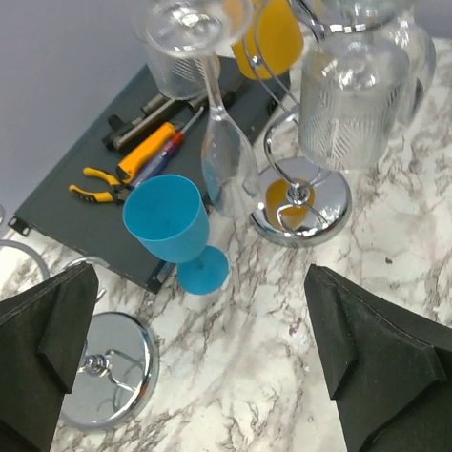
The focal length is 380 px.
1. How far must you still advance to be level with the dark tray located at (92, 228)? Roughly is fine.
28 centimetres
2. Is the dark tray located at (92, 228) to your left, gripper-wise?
yes
